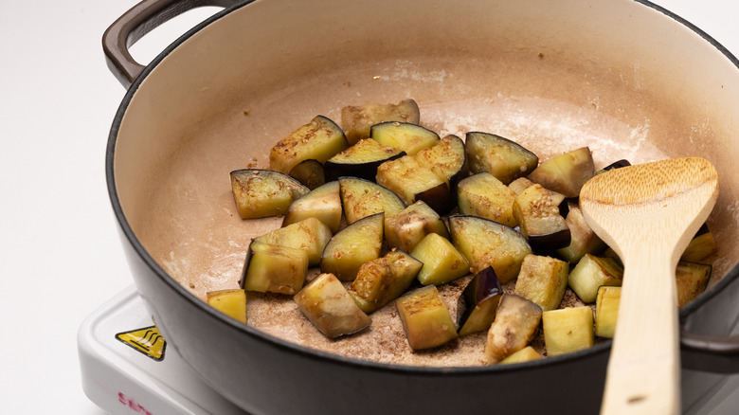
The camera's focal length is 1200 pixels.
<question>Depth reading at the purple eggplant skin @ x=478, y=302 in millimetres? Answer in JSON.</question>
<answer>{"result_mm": 473}</answer>
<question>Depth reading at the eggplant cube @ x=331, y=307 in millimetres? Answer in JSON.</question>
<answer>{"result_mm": 481}</answer>
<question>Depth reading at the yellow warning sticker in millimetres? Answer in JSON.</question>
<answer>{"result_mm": 508}</answer>
